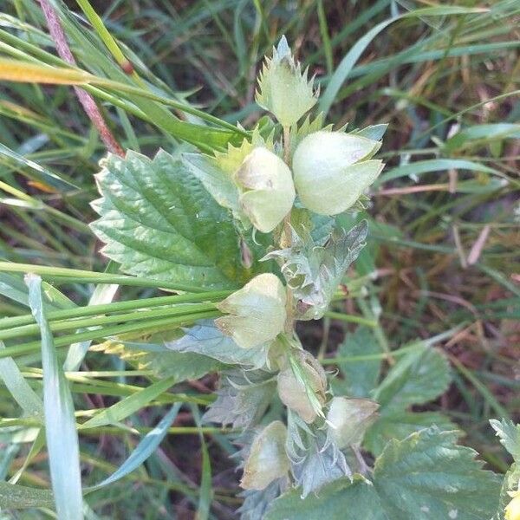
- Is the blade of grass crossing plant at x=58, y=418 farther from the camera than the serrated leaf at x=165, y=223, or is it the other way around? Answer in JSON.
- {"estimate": "serrated leaf"}
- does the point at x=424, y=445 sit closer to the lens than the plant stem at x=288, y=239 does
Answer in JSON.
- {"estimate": false}
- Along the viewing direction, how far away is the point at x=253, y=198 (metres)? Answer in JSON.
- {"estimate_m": 0.185}
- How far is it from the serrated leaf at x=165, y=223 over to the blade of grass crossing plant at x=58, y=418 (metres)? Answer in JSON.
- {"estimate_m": 0.056}
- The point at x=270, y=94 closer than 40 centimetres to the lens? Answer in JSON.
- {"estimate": true}
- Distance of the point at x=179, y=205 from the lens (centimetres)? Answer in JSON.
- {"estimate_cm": 23.6}
